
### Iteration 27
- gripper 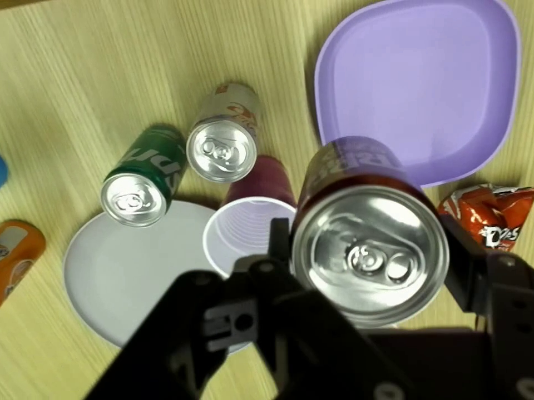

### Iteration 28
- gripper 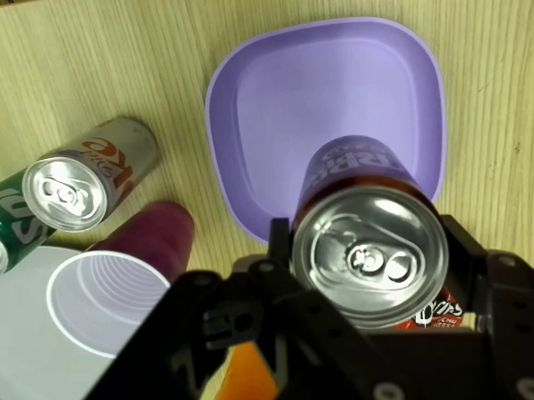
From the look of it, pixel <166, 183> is 0.380 m from the camera.
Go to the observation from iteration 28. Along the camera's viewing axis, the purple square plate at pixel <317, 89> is 0.334 m out.
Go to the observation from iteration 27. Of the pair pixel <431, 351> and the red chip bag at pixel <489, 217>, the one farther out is the red chip bag at pixel <489, 217>.
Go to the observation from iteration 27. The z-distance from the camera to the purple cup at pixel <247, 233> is 0.398 m.
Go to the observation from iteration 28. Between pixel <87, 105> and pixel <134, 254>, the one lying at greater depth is pixel <87, 105>.
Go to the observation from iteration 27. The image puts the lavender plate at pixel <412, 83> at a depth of 0.392 m.
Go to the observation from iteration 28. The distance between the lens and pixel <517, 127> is 0.334 m.
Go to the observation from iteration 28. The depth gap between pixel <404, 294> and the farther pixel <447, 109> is 0.196 m.
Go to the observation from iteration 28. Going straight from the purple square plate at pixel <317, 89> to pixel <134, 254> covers 0.191 m.
